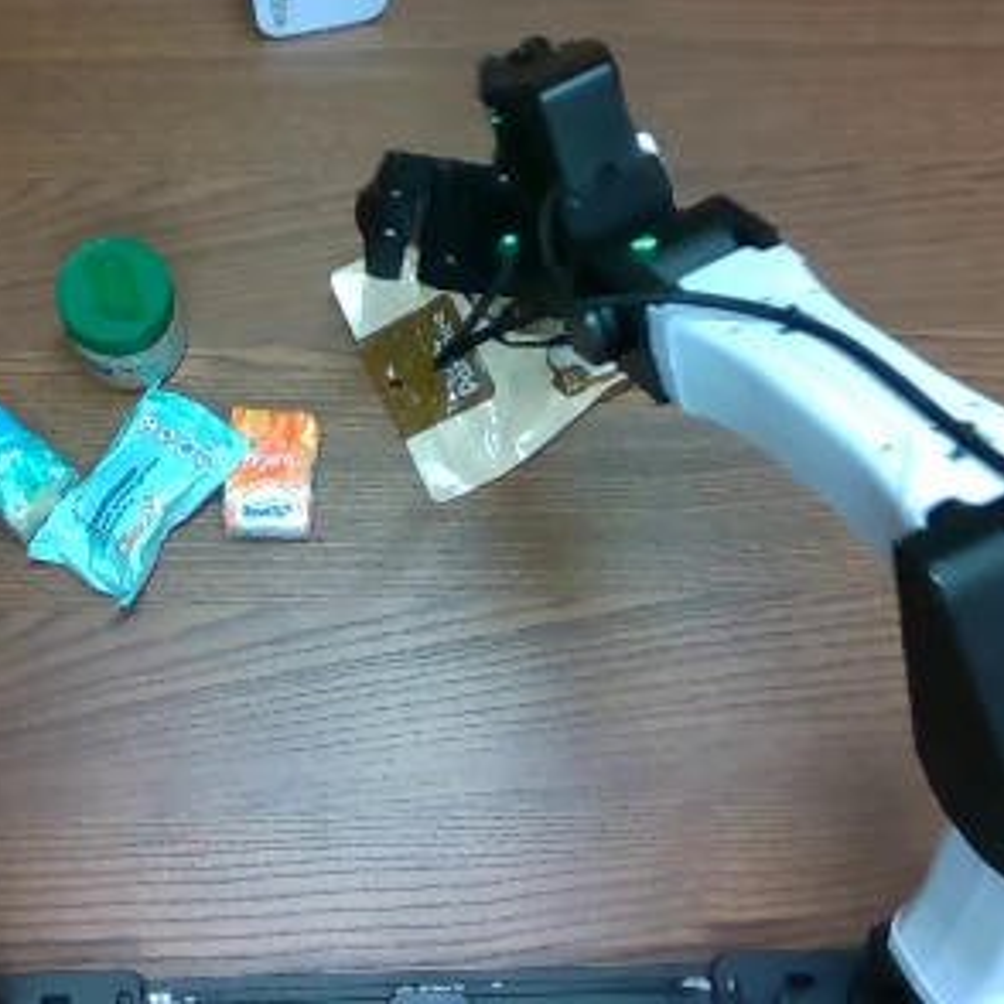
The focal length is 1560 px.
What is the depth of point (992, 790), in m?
0.484
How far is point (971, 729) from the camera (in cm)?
47.9
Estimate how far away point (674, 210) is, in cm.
69.9
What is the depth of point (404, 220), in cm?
81.1
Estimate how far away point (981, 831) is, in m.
0.506
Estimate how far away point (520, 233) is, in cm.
75.7
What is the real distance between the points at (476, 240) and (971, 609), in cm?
38.9
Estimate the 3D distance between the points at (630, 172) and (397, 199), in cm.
15.5
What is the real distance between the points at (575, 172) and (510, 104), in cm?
4.4
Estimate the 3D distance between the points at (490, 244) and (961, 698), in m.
0.371
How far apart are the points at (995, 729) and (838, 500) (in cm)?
11.3
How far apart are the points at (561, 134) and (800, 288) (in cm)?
13.2
